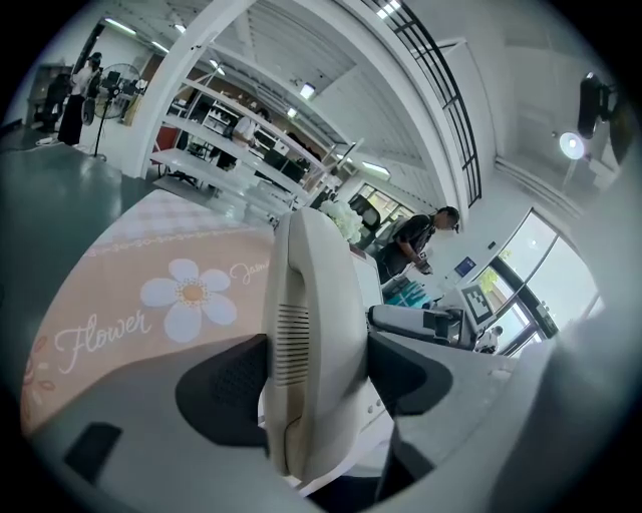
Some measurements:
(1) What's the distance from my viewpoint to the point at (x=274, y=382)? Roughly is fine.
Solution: around 7 centimetres
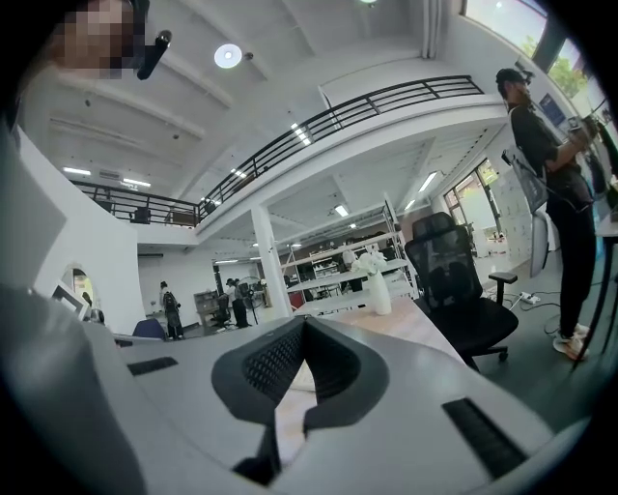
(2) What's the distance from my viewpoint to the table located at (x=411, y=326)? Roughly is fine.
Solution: around 37 centimetres
